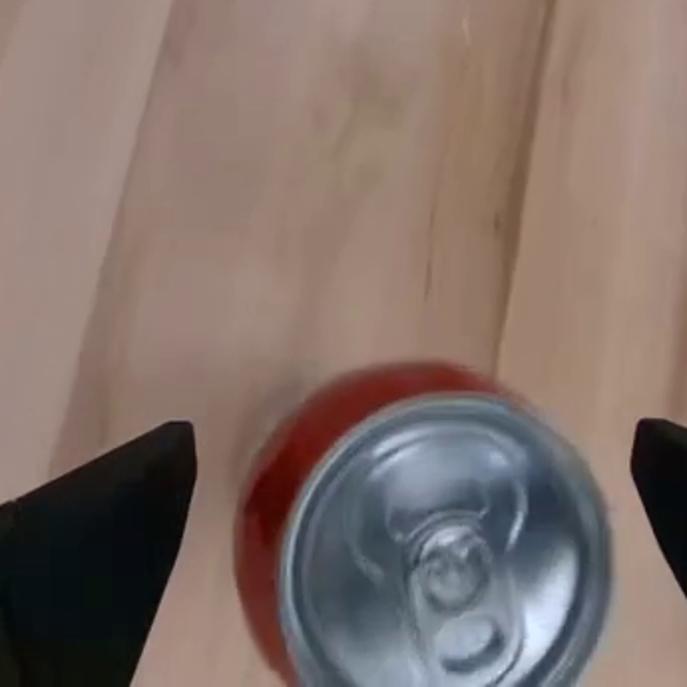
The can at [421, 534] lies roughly 1.7cm from the fingertips.
